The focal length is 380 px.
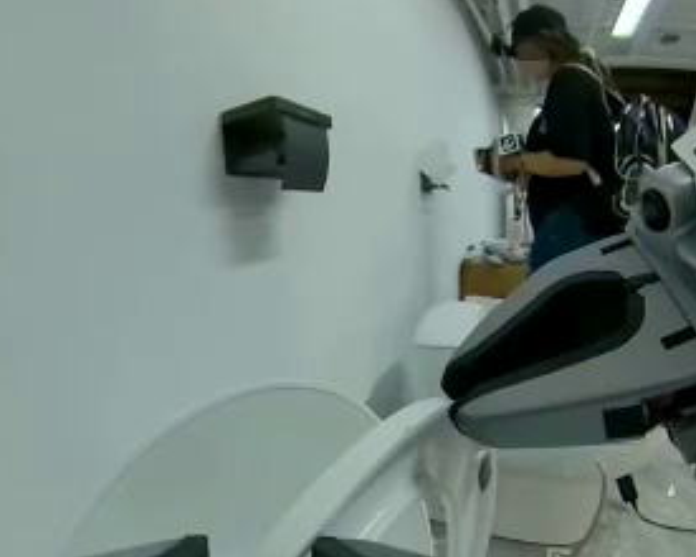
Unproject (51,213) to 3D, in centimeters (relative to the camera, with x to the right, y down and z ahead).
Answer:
(-30.2, -8.2, 32.9)

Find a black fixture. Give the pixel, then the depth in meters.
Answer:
(274,143), 0.545 meters

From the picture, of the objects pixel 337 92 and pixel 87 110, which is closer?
pixel 87 110

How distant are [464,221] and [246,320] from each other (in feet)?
6.839

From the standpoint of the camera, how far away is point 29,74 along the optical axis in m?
0.299

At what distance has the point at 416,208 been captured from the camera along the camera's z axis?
148.8 cm

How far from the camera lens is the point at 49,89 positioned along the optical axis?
32.1 centimetres

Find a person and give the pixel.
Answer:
[563,140]

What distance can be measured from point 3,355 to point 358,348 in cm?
86.4

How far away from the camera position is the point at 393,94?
49.67 inches

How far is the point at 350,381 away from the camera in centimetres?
101.4

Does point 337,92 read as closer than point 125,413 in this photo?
No

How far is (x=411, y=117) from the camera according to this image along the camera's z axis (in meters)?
1.426

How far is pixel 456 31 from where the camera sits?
8.037 ft

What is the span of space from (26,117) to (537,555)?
1.444 m

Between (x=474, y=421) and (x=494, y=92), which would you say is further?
(x=494, y=92)

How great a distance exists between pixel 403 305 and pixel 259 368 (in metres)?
0.822

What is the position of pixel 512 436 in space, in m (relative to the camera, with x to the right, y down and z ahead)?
(0.066, 0.058, 0.140)

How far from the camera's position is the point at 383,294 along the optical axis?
1.200 metres
